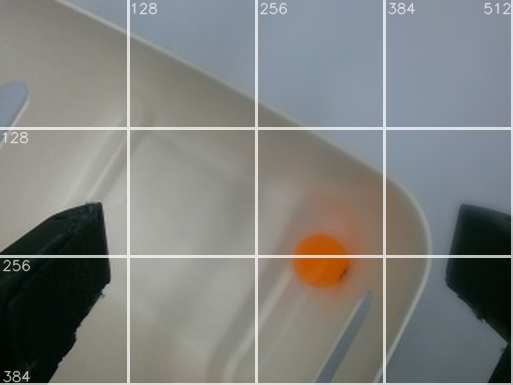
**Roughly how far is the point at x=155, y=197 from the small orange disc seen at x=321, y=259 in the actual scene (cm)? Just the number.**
15.1

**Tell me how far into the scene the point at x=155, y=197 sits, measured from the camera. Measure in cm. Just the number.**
30.3

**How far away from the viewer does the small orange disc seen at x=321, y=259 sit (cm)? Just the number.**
26.9

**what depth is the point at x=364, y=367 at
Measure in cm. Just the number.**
14.7

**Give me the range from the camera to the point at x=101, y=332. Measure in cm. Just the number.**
29.3

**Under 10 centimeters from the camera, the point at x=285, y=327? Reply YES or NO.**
NO

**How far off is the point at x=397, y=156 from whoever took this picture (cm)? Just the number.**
29.2

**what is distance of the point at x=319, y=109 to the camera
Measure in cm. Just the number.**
30.1

